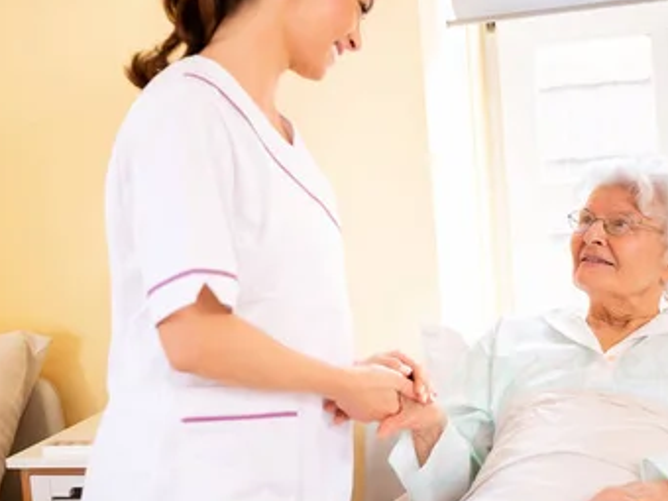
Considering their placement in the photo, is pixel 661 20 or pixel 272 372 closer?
pixel 272 372

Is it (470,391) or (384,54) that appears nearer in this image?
(470,391)

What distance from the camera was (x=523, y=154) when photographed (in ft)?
8.59

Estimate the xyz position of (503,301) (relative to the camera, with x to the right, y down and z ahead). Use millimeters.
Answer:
(411, 123, 2646)

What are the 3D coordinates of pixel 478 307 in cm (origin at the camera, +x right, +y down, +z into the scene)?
(34, 13, 256)

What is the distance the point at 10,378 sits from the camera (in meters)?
2.41

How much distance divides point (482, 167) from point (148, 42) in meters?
0.84

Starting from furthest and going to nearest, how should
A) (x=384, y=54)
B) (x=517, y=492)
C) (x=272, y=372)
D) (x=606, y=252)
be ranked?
(x=384, y=54), (x=606, y=252), (x=517, y=492), (x=272, y=372)

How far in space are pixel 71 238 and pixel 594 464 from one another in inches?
55.4

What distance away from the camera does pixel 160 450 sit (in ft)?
4.04

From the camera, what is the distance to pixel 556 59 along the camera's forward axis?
259cm

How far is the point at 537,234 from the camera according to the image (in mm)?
2628

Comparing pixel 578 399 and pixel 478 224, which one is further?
pixel 478 224

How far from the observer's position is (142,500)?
4.06 feet

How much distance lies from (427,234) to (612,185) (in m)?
0.48

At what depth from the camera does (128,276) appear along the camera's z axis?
1.25m

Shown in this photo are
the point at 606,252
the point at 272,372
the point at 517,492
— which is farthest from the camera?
the point at 606,252

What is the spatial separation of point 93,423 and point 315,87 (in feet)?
2.82

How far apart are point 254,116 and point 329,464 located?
43 cm

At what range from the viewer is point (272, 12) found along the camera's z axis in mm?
1302

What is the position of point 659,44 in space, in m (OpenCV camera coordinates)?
(0.75, -0.47, 2.50)

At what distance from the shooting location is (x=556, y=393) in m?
1.84

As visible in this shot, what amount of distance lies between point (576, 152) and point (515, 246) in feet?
0.88
